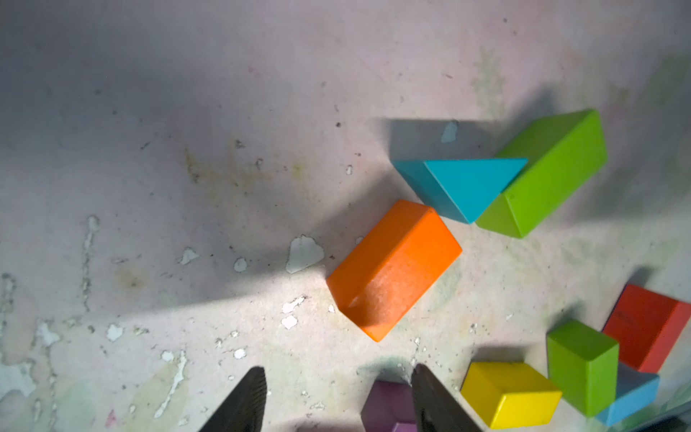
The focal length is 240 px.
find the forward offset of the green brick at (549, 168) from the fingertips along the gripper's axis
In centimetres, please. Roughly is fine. approx. 5 centimeters
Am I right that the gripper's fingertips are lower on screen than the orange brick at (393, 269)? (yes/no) yes
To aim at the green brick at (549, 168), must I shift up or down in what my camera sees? up
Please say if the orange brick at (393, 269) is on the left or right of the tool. right
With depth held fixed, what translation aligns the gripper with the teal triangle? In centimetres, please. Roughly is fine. right by 6 centimeters, up by 6 centimeters
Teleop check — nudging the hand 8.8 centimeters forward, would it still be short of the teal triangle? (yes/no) no
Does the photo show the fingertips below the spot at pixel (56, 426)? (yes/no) no
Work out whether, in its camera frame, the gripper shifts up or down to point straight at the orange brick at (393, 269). up
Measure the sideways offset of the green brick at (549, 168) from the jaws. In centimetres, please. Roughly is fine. right by 10 centimeters
